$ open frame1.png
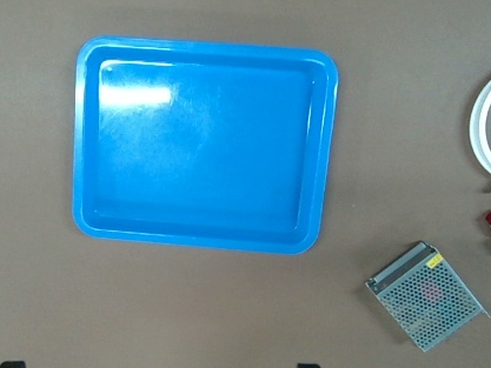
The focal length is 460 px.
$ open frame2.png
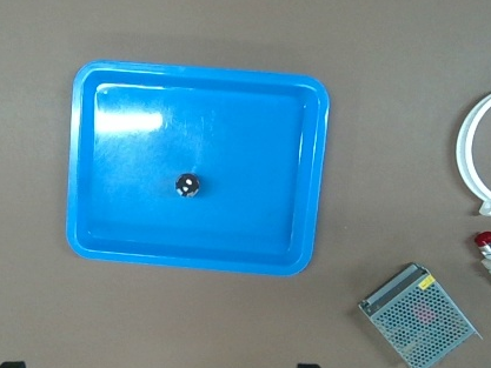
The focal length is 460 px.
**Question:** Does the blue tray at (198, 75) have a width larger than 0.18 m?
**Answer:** yes

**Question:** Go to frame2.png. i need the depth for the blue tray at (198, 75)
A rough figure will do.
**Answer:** 0.59 m

